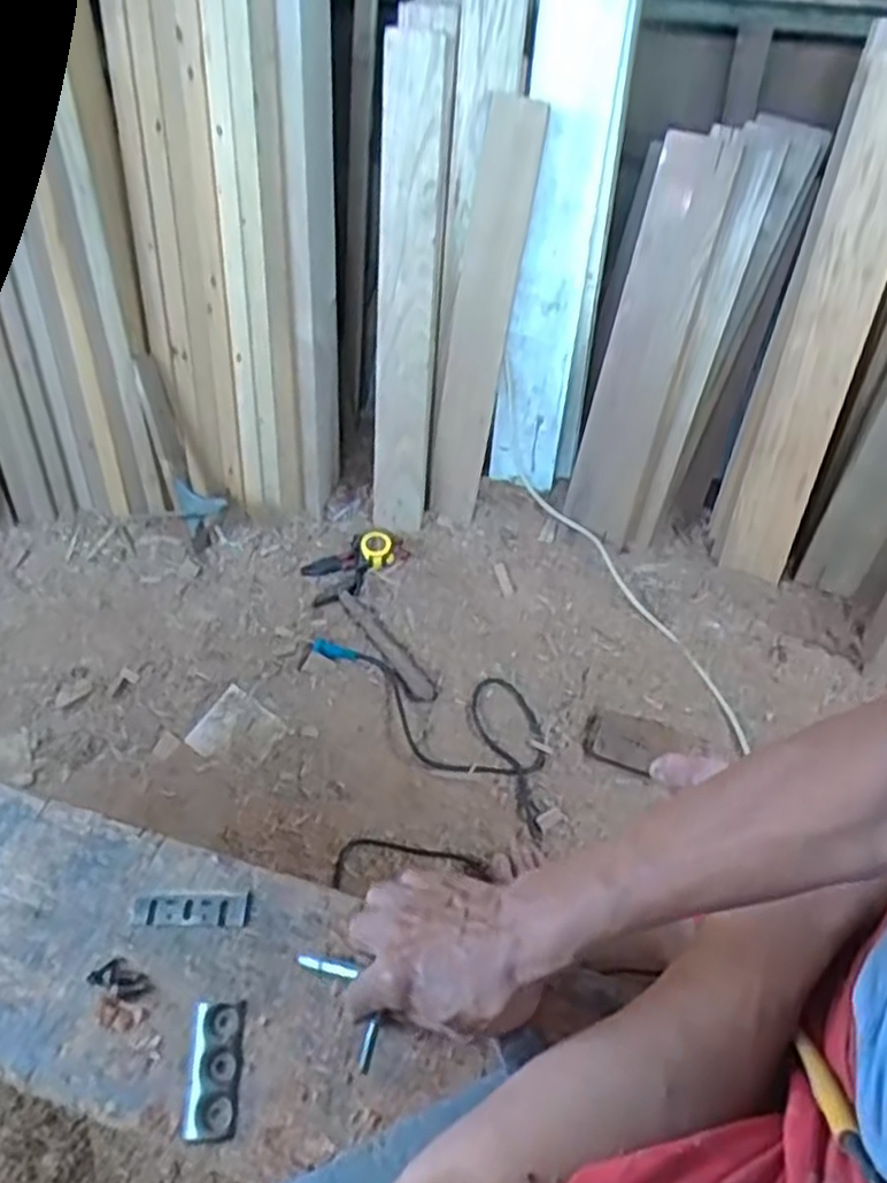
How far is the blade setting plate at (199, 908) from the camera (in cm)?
61.2
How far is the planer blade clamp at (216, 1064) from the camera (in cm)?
55.4
